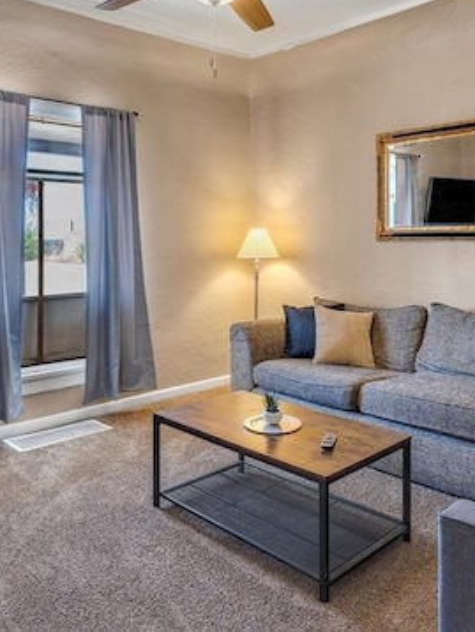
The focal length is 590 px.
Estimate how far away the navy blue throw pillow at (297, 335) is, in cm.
417.2
